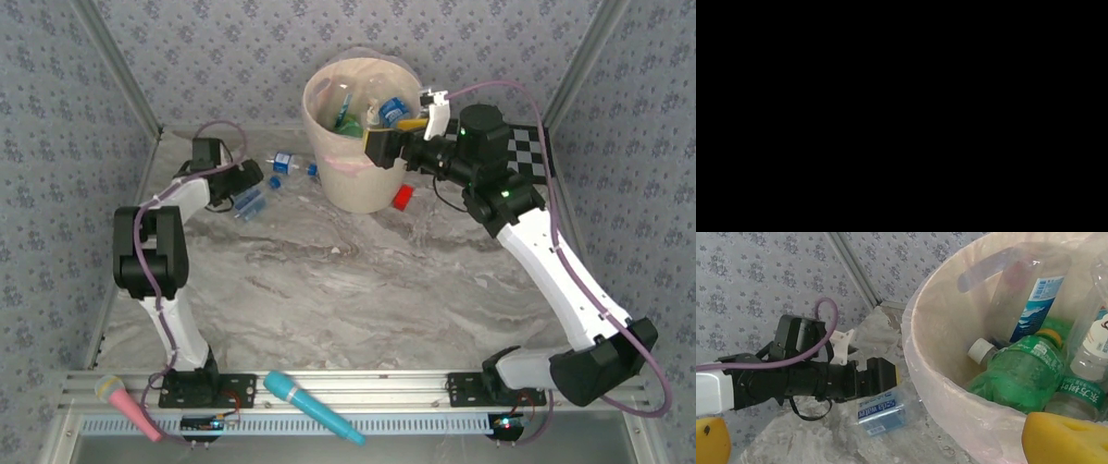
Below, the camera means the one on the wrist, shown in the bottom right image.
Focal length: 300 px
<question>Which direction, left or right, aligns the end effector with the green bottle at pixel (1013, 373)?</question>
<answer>Right.</answer>
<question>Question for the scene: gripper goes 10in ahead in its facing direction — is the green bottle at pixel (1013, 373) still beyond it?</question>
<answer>Nope.</answer>
